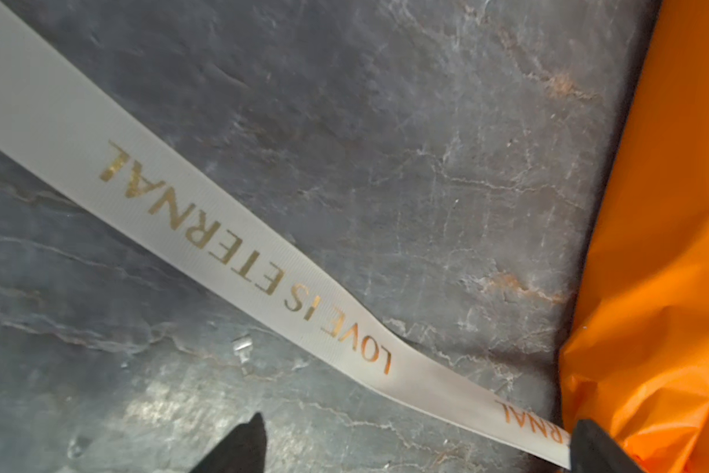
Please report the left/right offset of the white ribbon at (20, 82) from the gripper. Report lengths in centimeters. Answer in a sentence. The sideways correction needed to align the end effector with the white ribbon at (20, 82) is 9.3 cm left.
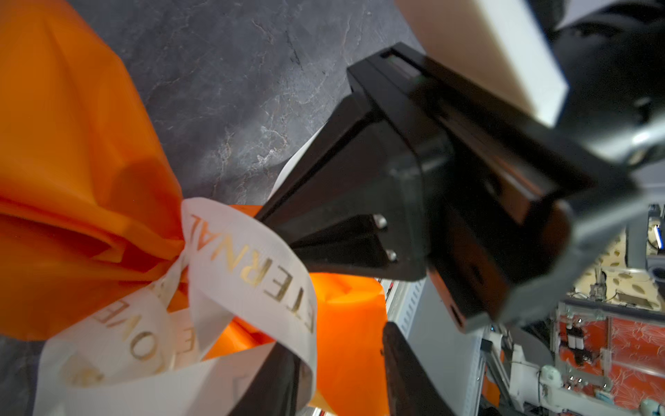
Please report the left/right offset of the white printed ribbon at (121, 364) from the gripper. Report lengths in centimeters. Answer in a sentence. The sideways correction needed to align the end effector with the white printed ribbon at (121, 364) is 7.1 cm left.
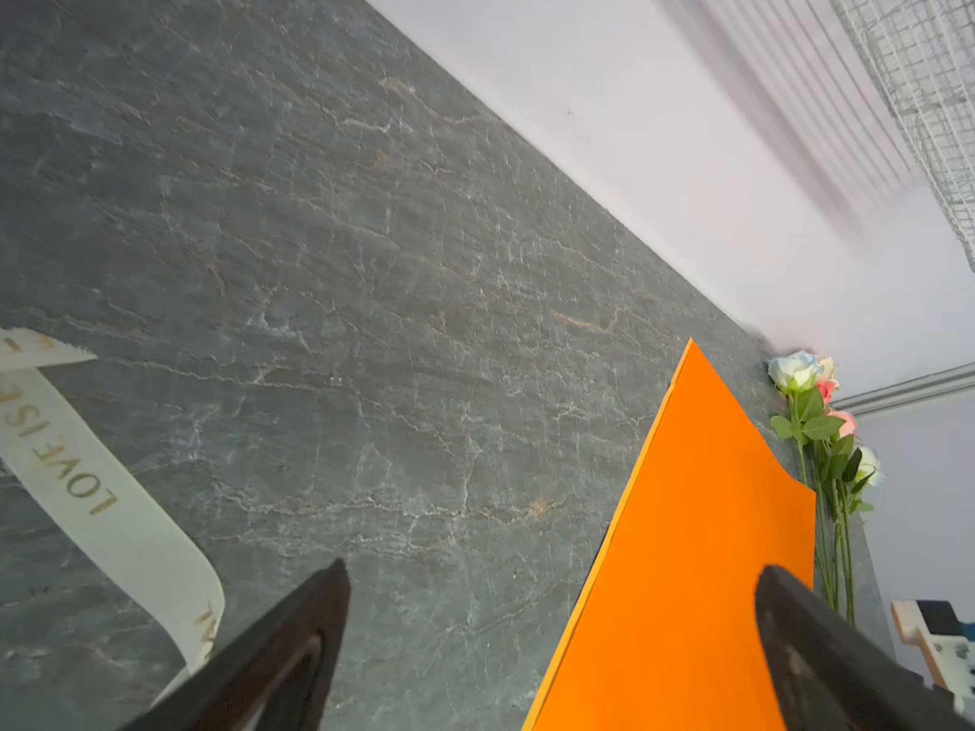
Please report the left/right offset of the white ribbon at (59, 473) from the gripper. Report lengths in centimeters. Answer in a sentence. The sideways correction needed to align the end effector with the white ribbon at (59, 473) is 19.7 cm left.
